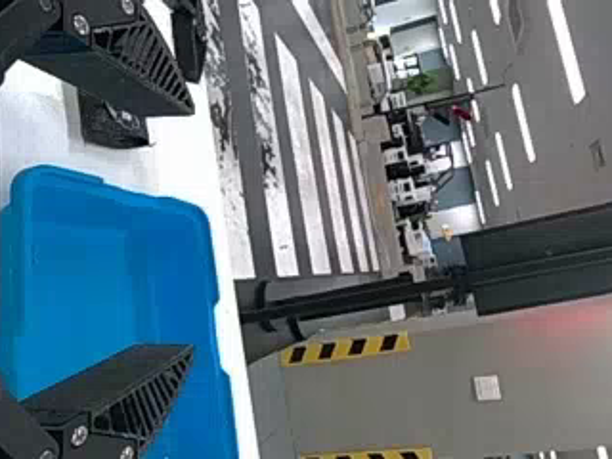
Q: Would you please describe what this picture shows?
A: A black robotic gripper is held over a blue plastic bin on a white surface, with a large indoor workspace appearing sideways in the background.
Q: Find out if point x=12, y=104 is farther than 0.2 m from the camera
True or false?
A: true
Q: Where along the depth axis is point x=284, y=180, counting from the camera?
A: 3.25 m
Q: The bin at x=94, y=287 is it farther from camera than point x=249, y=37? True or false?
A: false
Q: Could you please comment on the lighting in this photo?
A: The scene is brightly lit, with long strip lights visible on the ceiling.
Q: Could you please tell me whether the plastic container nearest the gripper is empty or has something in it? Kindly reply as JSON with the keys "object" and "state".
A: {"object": "plastic container", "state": "empty"}
